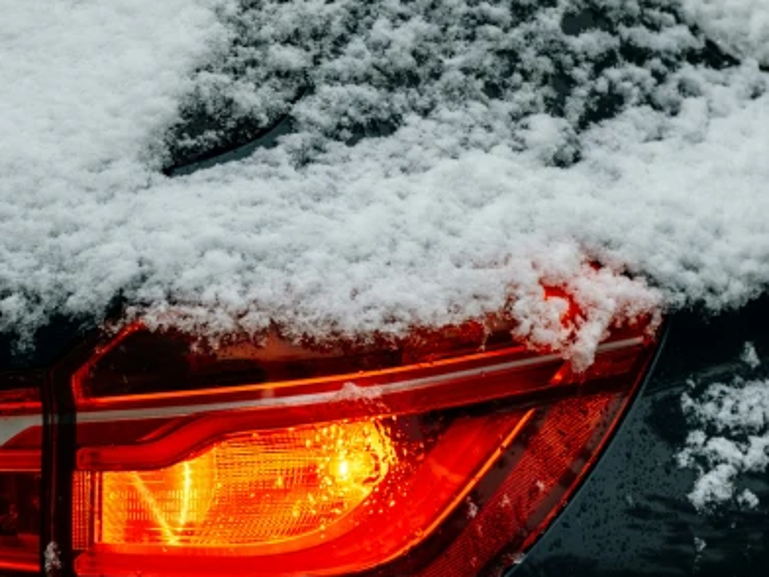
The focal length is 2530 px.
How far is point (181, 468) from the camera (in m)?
1.605
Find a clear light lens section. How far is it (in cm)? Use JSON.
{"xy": [250, 491], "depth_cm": 161.5}
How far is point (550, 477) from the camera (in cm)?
165.1
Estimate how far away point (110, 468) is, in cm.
159.9
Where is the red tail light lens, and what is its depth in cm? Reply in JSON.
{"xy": [332, 468], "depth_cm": 161.9}
